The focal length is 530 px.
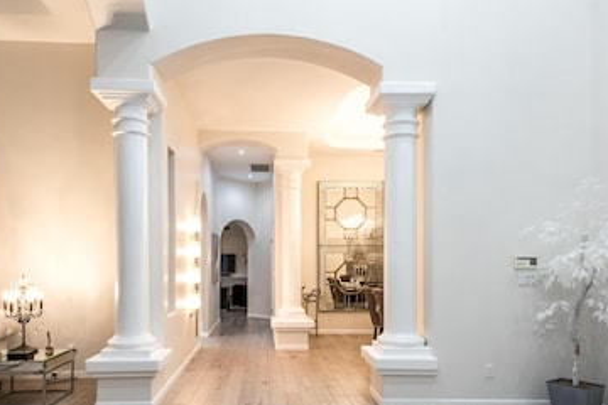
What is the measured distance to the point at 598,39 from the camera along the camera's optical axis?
4614mm

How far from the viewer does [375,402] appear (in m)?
4.41

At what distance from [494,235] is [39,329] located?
4540 mm

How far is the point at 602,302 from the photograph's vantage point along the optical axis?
399 cm

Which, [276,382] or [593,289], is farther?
[276,382]

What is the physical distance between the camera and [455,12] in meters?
4.70

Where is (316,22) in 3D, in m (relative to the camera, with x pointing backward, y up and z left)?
(-4.55, 1.46, -0.09)

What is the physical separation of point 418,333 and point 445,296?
0.45 meters

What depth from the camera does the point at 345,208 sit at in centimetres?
964

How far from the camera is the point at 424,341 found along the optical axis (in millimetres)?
4449

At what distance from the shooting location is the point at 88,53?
5.68m

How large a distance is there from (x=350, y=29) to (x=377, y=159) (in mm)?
5273

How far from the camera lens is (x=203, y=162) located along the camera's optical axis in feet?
28.4

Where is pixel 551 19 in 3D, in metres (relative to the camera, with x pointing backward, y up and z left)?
(-4.72, 1.50, -2.05)

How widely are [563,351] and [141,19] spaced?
14.4ft

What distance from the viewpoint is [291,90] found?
20.6 ft

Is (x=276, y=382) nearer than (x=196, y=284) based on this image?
Yes

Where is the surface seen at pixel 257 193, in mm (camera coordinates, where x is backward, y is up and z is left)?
(-13488, 197, 1206)

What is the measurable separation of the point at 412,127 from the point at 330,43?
99 cm

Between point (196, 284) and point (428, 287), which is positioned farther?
point (196, 284)

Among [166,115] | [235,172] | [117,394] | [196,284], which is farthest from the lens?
[235,172]

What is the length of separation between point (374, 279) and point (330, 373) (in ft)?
12.6

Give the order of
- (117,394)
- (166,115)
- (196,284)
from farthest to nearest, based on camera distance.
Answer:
(196,284)
(166,115)
(117,394)
